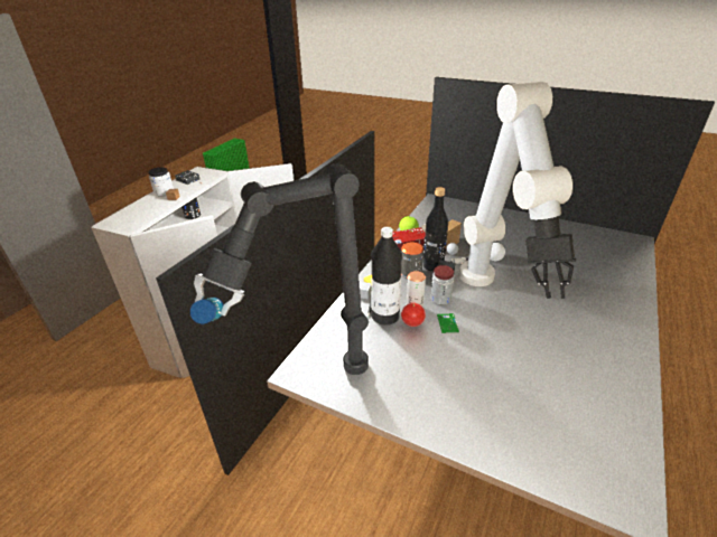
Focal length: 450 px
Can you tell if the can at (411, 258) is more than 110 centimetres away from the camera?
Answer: Yes.
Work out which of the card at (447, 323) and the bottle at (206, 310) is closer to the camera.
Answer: bottle
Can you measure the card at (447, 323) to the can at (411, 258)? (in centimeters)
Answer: 26
